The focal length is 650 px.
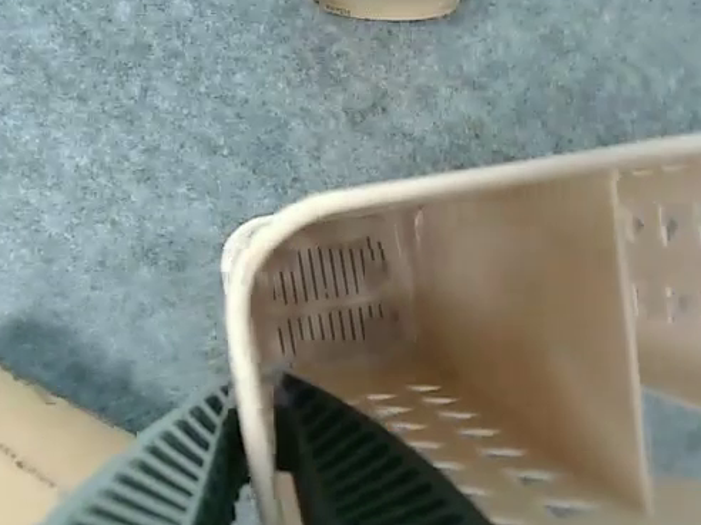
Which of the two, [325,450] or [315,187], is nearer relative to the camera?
[325,450]

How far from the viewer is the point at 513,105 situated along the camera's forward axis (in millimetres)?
260

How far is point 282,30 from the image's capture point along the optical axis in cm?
23.8

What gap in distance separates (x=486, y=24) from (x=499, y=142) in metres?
0.045

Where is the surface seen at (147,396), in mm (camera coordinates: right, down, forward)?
(-85, 56, 267)

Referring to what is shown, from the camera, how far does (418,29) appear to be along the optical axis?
0.246 m

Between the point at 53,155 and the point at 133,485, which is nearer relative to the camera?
the point at 133,485

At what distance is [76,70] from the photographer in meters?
0.230

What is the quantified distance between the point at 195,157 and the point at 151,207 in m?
0.026

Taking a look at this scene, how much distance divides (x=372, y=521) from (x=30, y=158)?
20.6 centimetres

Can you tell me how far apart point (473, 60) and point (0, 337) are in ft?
0.712

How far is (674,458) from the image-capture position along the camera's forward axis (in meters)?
0.312

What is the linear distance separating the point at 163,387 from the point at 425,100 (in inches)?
6.21

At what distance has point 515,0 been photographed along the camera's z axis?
0.249 meters

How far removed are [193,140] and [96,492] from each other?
0.173 m

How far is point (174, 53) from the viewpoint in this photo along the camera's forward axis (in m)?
0.234

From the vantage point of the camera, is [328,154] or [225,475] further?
[328,154]

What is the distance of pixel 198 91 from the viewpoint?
23.8cm

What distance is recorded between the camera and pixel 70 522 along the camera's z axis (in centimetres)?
8.4

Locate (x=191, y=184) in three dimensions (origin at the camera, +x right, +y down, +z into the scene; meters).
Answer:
(-0.061, -0.030, 0.245)

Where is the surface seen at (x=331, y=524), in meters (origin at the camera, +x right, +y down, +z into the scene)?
(-0.003, 0.034, 0.084)
